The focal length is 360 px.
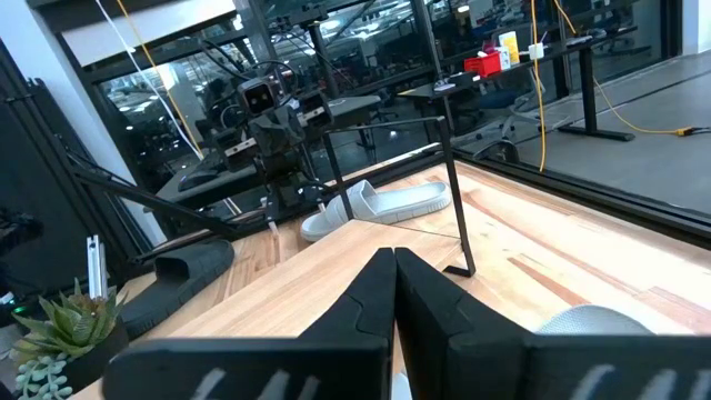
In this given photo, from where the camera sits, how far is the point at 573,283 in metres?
0.35

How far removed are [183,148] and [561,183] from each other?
376.0cm

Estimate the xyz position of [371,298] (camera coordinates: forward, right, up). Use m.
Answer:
(0.072, 0.002, -0.019)

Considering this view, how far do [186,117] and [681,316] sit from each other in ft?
12.93

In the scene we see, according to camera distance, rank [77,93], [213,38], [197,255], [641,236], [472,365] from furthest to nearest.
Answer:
[213,38], [77,93], [197,255], [641,236], [472,365]

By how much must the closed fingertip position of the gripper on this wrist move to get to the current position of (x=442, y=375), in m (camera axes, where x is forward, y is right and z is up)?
(-0.047, 0.003, -0.012)

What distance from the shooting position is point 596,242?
0.39m

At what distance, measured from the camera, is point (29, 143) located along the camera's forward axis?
0.61m

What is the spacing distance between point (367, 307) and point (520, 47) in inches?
125.16

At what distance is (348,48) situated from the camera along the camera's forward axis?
3754mm

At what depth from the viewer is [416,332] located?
0.256 feet

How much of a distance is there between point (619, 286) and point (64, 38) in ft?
13.56

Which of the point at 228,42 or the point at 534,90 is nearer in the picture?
the point at 228,42

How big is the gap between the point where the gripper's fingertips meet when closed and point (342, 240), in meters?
0.37

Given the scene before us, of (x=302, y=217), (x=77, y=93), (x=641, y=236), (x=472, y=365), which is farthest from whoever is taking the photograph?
(x=77, y=93)

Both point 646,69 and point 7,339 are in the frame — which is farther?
point 646,69

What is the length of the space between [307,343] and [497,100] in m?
4.22

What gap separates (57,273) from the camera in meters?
0.72

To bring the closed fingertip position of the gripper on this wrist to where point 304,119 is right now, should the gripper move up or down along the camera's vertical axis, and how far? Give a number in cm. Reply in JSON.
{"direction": "up", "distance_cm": 14.8}

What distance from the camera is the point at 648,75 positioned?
4.32 m

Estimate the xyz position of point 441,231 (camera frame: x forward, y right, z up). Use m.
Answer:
(0.521, 0.115, -0.044)

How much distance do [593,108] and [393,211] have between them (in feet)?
11.08

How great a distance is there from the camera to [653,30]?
425.2 centimetres

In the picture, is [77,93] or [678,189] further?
[77,93]

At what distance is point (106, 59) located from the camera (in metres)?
3.21

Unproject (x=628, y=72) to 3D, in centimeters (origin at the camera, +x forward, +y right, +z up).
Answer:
(443.4, 330.7, 160.0)

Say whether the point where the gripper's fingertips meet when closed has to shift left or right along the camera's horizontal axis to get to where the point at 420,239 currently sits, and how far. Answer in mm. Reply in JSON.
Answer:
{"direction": "right", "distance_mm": 57}
